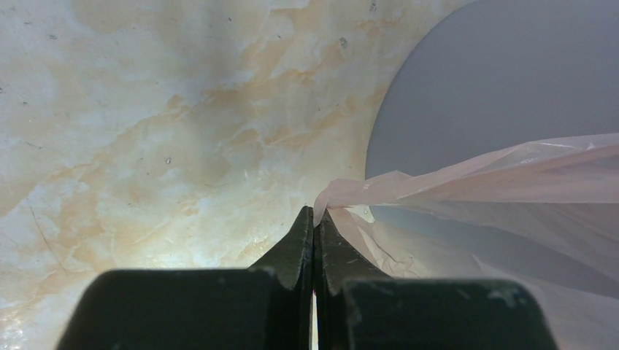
Input: Judge whether the surface at 185,20 lies more than 6.5 inches away from the camera.
Output: no
Input: Could you work out the distance between the surface at 99,146 and the surface at 185,20 in inches? No need to be exact. Number only.
Output: 2
Input: Any idea how far the surface at 48,103 is from the surface at 359,108 in inches? No need to be exact. Number only.
Output: 6
Input: distance camera the surface at 99,146
Answer in inches. No need to be exact. Number only.
Output: 5
Input: What distance is the surface at 31,216 from the camera at in inches? No need to be exact. Number only.
Output: 5
Input: Can you tell me which is farther away, the surface at 362,227 or the surface at 17,127?
Output: surface at 362,227
Input: What's the 3D distance the surface at 362,227 to the surface at 31,216 in inches? No need to be exact. Number only.
Output: 7
